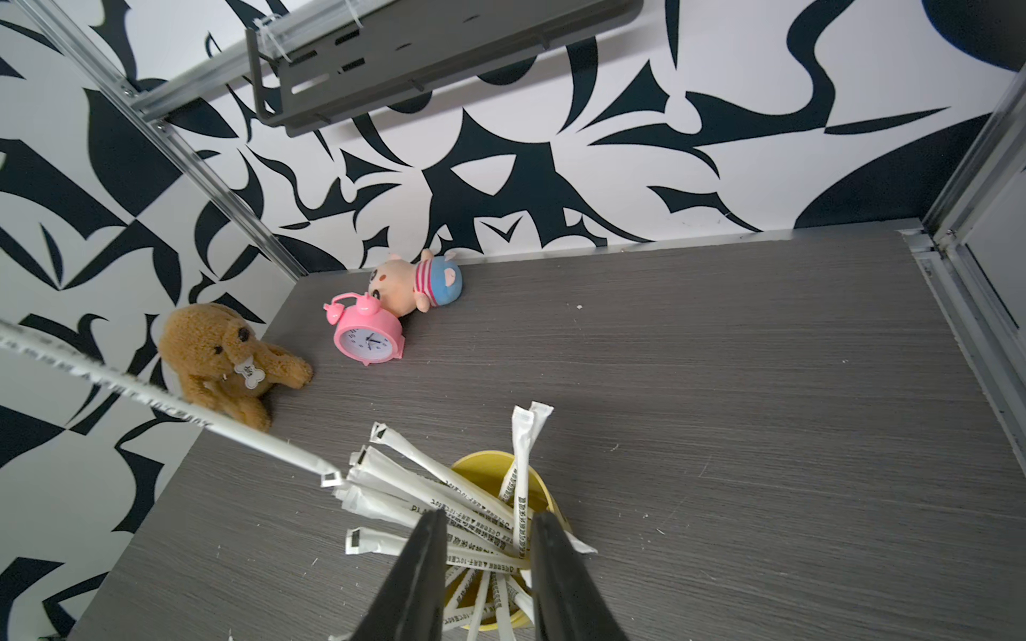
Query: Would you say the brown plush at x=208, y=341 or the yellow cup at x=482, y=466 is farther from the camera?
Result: brown plush
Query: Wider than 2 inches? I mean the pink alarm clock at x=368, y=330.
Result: yes
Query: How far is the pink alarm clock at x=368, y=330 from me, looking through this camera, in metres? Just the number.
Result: 0.569
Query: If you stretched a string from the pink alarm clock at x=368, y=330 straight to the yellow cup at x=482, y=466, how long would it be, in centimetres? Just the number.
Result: 32.9
